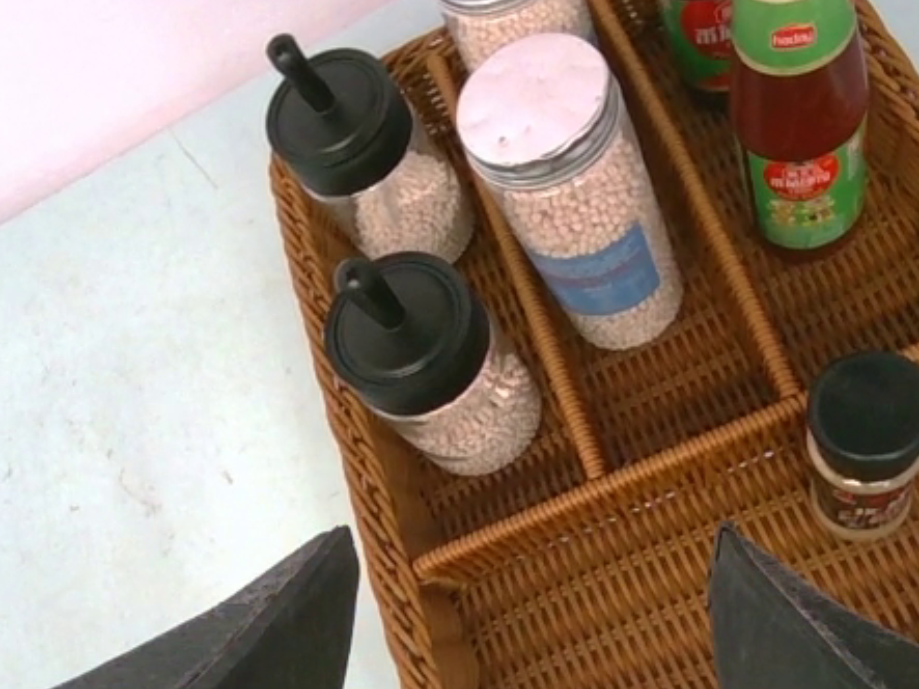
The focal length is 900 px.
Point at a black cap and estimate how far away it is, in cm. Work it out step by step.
Pixel: (339, 106)
Endpoints: (268, 114), (413, 118)
Span in the image = √((413 − 268)² + (118 − 114)²) = 145 px
True span ≈ 6.6 cm
Distance = focal length × true span ÷ span in the image = 900 × 6.6 ÷ 145 = 41.0 cm
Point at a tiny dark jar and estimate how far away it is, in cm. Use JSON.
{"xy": [876, 397], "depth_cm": 28.6}
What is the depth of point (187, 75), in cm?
57.9
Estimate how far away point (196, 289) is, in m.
0.55
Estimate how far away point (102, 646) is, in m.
0.48
